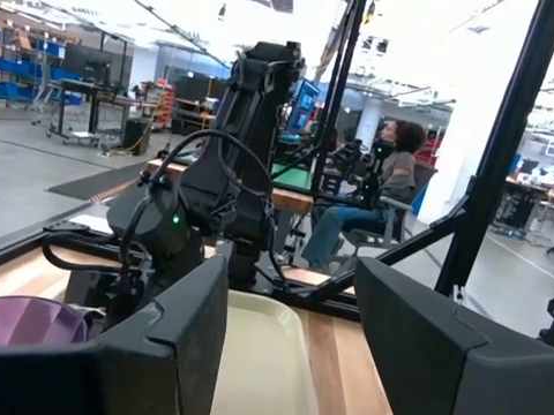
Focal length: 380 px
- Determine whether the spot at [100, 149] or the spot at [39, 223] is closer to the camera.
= spot at [39, 223]
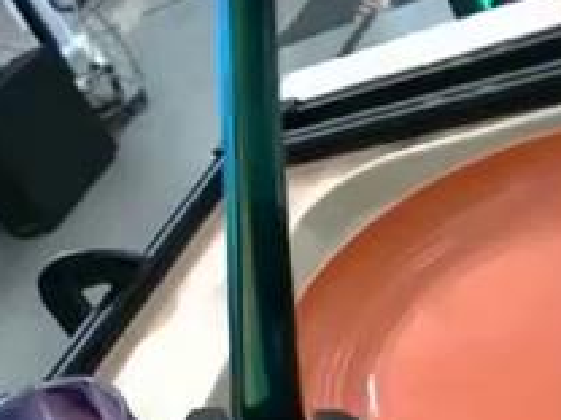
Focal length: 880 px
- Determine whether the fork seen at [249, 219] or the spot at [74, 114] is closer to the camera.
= fork seen at [249, 219]
